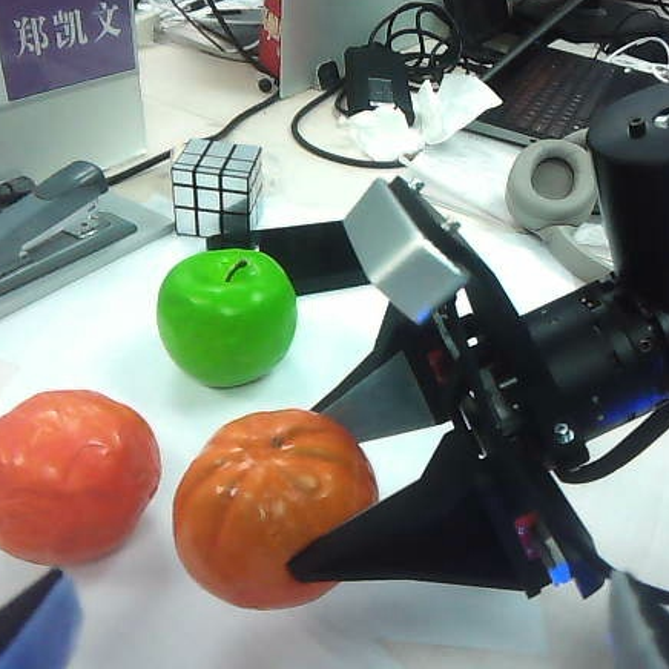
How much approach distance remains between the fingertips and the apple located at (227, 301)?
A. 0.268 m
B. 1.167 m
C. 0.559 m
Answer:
A
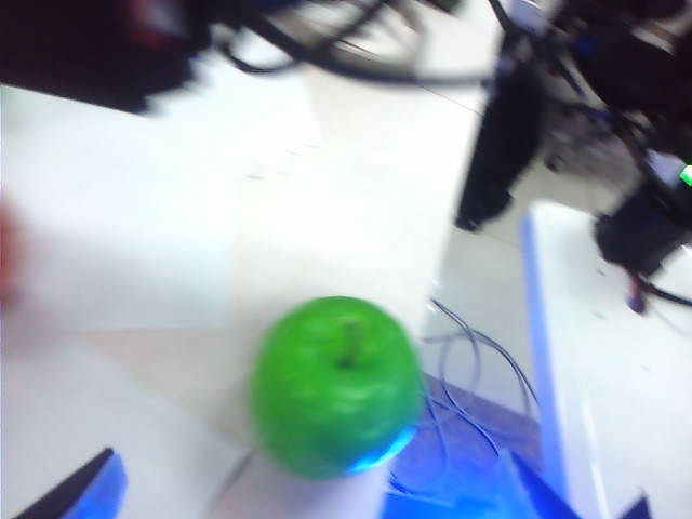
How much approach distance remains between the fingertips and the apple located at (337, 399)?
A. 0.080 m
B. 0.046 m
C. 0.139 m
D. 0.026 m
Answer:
A
